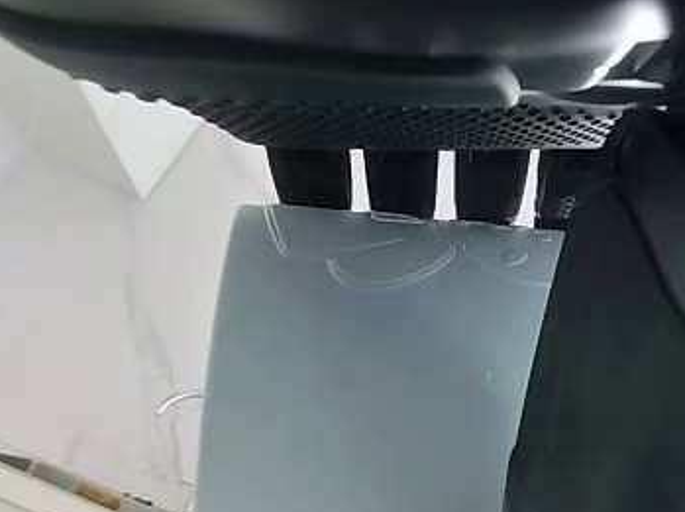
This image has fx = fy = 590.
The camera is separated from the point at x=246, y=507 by 9.8 cm.
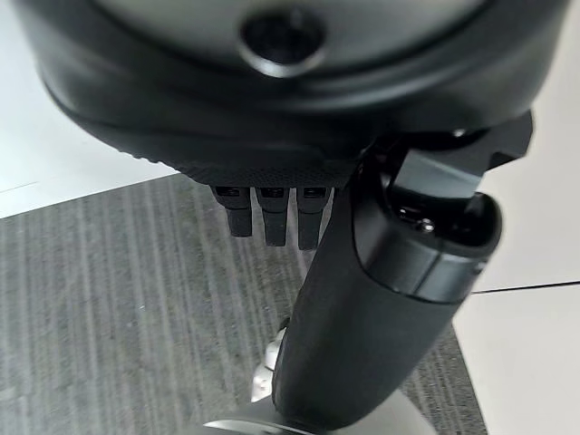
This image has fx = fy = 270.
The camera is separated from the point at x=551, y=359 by 32.2 cm.
